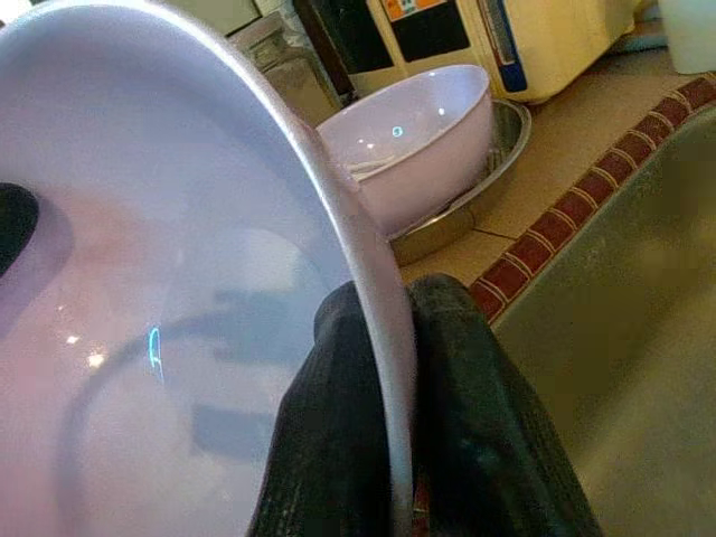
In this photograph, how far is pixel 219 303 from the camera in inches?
5.02

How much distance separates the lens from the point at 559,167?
10.31 inches

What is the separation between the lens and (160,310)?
0.440 feet

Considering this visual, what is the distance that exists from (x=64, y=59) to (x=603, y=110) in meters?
0.30

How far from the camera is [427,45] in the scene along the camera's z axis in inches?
12.89

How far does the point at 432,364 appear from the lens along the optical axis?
6.4 cm

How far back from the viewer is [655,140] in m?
0.25

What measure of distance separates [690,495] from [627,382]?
0.06 meters

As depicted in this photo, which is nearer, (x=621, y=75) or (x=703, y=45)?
(x=703, y=45)

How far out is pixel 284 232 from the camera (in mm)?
114

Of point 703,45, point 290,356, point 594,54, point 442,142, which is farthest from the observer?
point 594,54

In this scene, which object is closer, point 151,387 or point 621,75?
point 151,387

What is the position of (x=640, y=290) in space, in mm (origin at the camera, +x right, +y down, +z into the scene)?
(175, 17, 274)

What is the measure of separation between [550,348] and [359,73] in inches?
12.02

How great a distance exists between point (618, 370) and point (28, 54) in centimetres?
31.3

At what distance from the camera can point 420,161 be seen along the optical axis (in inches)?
8.62

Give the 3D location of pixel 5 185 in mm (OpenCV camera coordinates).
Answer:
(-89, -20, 113)

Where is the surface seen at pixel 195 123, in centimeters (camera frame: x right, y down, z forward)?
(-3.7, -3.2, 10.1)

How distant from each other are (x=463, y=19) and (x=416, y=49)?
5.4cm

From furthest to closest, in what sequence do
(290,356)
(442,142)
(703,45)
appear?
(703,45) → (442,142) → (290,356)

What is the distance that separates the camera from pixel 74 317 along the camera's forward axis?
136mm

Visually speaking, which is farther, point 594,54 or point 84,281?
point 594,54

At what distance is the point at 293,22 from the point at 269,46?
0.156 feet
